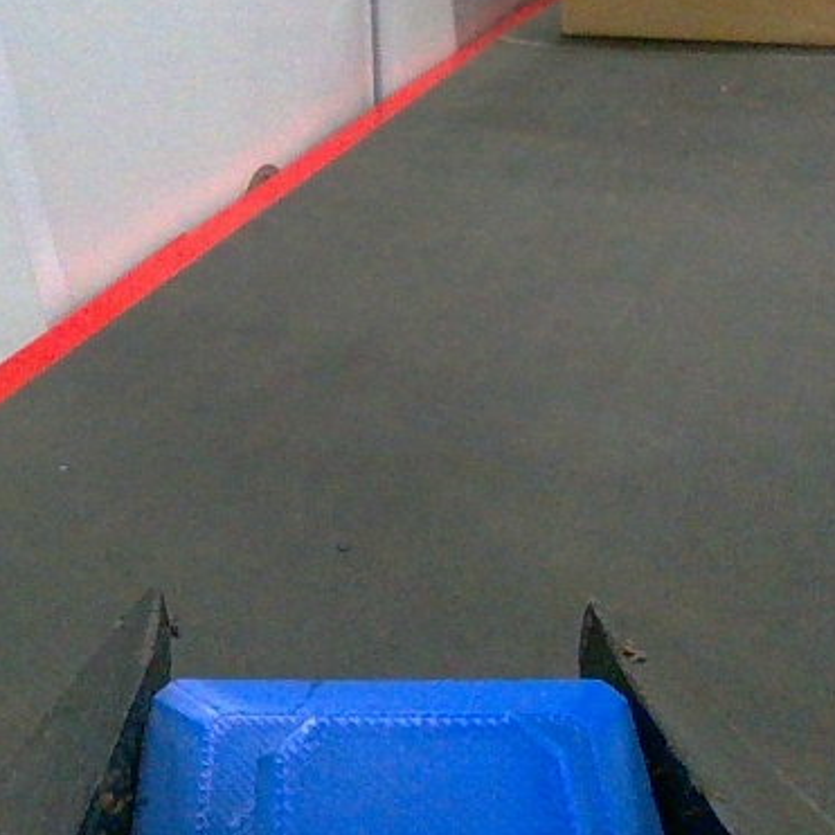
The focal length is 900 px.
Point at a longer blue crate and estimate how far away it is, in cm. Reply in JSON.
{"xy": [313, 809], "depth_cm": 6.8}
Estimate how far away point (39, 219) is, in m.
0.680
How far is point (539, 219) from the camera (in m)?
0.776
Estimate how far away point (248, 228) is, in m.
0.809
